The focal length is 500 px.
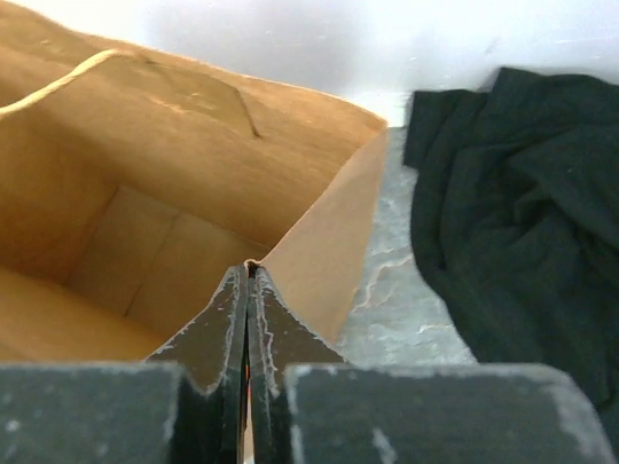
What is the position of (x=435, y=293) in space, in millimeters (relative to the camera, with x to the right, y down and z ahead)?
(107, 54, 447)

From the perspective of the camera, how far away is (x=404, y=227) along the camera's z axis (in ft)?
1.52

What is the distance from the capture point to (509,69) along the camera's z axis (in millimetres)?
438

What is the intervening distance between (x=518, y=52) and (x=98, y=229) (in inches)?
15.92

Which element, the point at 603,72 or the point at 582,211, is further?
the point at 603,72

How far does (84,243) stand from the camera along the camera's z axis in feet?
1.48

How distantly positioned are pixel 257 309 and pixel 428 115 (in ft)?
1.35

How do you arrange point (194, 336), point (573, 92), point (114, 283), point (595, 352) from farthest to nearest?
point (114, 283), point (573, 92), point (595, 352), point (194, 336)

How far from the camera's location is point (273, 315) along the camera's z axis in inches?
3.98

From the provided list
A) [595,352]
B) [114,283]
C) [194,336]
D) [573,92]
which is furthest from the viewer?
[114,283]

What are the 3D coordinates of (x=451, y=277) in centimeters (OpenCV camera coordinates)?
(11.5, 3.7, 42.4)

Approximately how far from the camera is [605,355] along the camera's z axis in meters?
0.37

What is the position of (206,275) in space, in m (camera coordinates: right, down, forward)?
(-0.096, 0.040, 0.452)

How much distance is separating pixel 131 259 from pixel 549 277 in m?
0.35

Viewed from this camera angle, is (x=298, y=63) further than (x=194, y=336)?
Yes

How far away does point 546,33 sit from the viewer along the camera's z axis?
39.8 cm

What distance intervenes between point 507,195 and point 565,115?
7.8cm

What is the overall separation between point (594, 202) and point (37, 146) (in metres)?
0.41

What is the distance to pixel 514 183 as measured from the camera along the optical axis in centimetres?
41.6

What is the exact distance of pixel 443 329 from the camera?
0.44 metres

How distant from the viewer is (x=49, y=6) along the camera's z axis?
376 millimetres

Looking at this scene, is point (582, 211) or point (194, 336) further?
point (582, 211)

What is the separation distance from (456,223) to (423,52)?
147 mm
